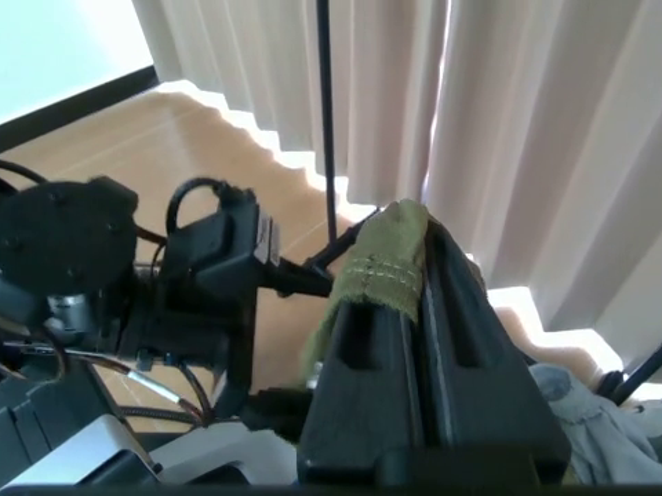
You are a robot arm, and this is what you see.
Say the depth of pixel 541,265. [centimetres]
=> Depth: 100.8 centimetres.
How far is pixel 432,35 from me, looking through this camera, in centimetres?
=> Roughly 80.0 centimetres.
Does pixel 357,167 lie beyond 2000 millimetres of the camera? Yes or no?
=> No
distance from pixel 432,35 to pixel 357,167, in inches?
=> I'd say 16.5 inches.
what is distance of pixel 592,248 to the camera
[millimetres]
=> Somewhere near 876 millimetres.
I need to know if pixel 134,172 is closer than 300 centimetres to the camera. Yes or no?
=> Yes
